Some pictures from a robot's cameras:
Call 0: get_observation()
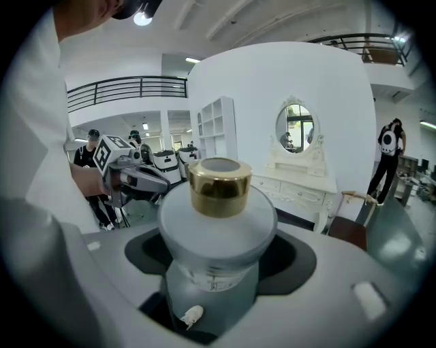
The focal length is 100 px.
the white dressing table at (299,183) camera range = 2.2 feet
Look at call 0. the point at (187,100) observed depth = 9.2 feet
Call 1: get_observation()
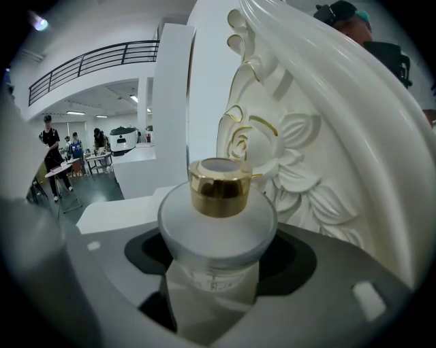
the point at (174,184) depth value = 2.8 feet
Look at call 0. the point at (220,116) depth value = 5.1 feet
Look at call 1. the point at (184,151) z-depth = 2.6 feet
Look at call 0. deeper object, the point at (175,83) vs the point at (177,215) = the point at (175,83)
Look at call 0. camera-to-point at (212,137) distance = 7.1 feet
